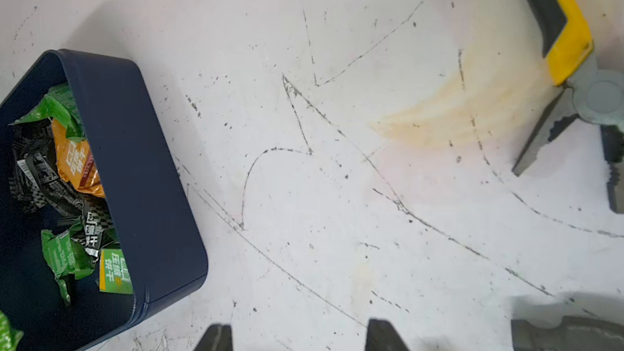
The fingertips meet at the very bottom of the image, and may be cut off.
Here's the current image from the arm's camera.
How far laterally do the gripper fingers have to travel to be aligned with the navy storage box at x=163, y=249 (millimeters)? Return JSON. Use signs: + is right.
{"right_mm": -86}

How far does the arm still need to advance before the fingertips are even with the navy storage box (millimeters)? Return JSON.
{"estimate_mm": 122}

